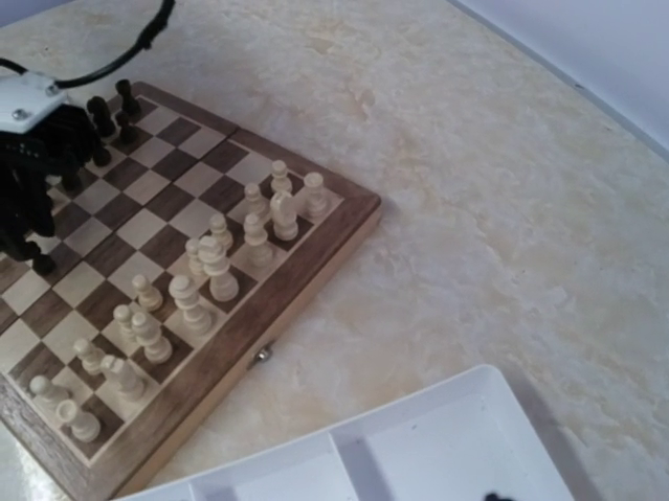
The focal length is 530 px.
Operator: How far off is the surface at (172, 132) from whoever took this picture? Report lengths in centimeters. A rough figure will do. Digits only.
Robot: 45
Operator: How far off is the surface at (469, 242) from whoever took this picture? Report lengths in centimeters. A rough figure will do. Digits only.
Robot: 40
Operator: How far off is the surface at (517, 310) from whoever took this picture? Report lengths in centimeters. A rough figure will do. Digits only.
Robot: 36
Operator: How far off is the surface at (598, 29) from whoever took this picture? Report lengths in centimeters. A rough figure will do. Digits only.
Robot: 50
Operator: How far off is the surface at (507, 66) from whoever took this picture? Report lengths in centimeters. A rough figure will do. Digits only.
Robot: 54
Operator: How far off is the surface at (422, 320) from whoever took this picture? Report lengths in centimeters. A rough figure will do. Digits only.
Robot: 36
